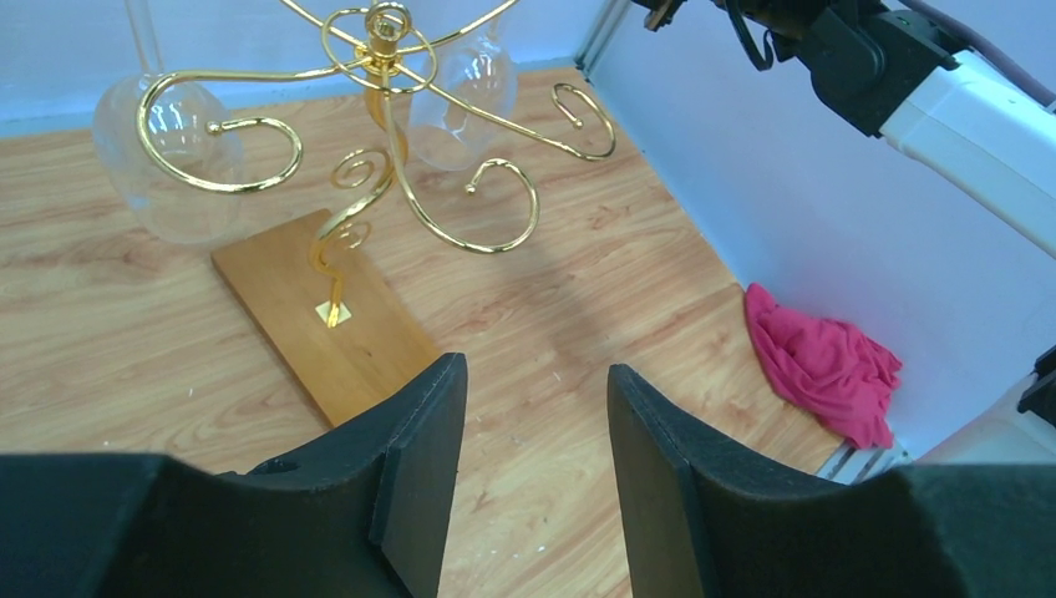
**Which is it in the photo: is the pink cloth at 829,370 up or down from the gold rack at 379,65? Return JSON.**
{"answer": "down"}

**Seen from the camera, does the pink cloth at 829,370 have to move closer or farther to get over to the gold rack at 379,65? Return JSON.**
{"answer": "closer"}

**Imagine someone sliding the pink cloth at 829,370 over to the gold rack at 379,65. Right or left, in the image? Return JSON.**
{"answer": "left"}

